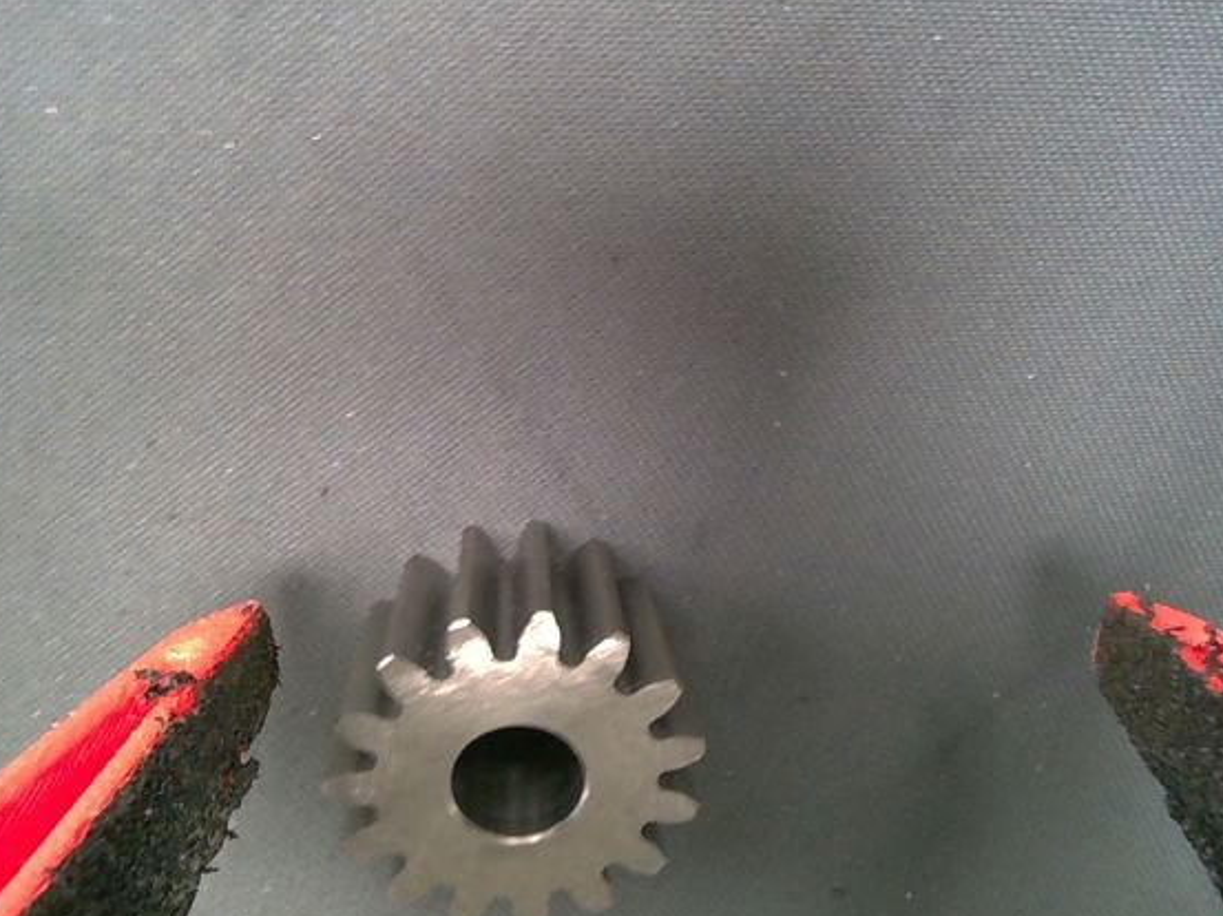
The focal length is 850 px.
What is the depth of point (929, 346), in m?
0.115
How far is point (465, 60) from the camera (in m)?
0.099
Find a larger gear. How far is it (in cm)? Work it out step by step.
Position in the image: (511, 695)
Edges: (329, 792), (673, 671)
Size in pixels = √((673 - 329)² + (792 - 671)²) = 365 px
True size ≈ 4.1 cm
Distance = focal length × true size / size in pixels = 850 × 4.1 / 365 = 9.5 cm
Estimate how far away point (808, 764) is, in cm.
13.1
